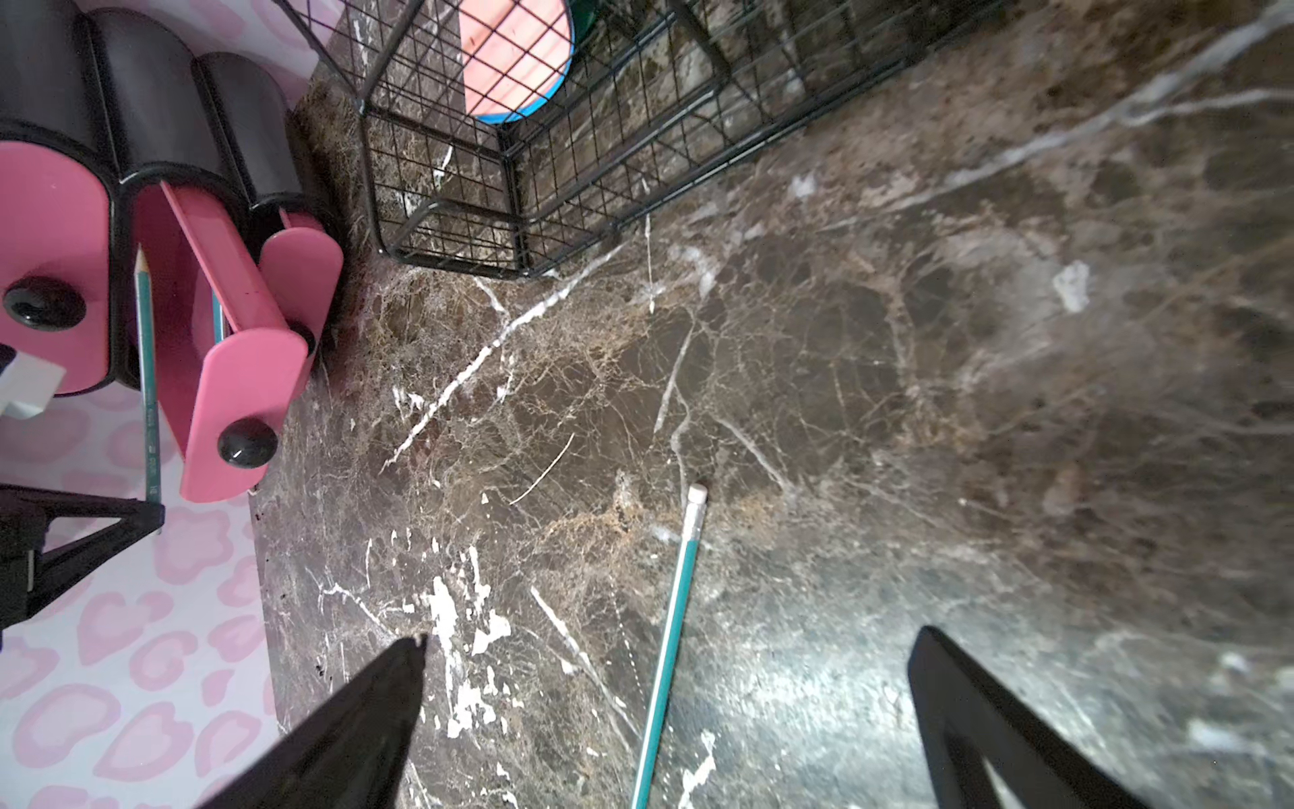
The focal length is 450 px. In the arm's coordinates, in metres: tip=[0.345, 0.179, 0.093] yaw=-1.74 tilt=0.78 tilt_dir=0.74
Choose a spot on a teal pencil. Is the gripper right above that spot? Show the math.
Teal pencil: pixel (672, 617)
Spot straight below the gripper: (801, 560)
Gap right in the picture ≈ -0.050 m
Gap up in the picture ≈ -0.031 m
Picture right, in the arm's axes = (cos(yaw), sin(yaw)) = (cos(-1.74), sin(-1.74)) = (-0.168, -0.986)
Picture up, in the arm's axes = (-sin(yaw), cos(yaw)) = (0.986, -0.168)
Move = gap right × picture right + gap up × picture up = -0.050 × (-0.168, -0.986) + (-0.031) × (0.986, -0.168) = (-0.022, 0.055) m
Goal = tip + move = (0.345, 0.179) + (-0.022, 0.055) = (0.323, 0.234) m
Distance to move = √((-0.022)² + 0.055²) = 0.059 m
Lined up (within 0.02 m)? 0.059 ≥ 0.02, so no
